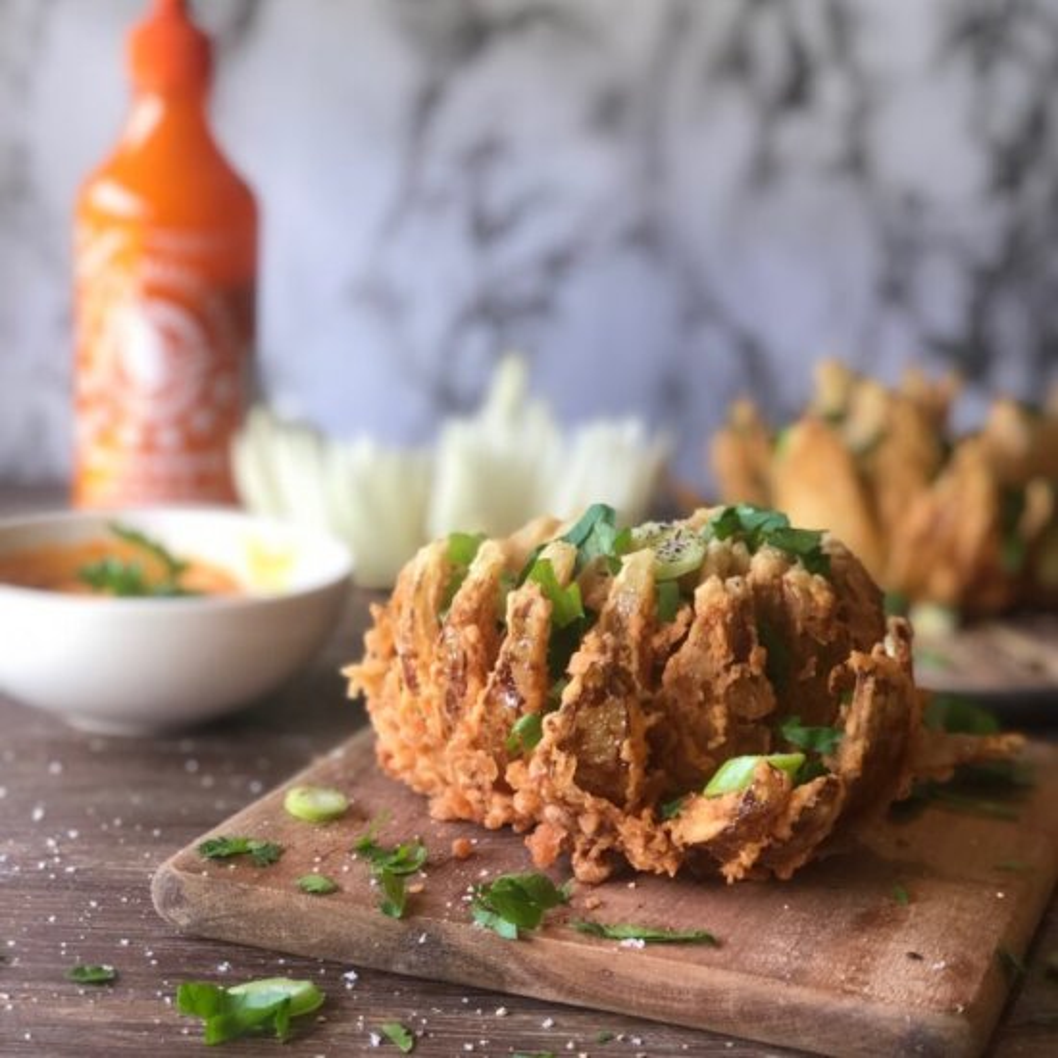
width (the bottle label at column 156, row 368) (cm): 6.0
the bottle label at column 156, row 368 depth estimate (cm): 92.5
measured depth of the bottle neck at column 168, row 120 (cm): 94.1
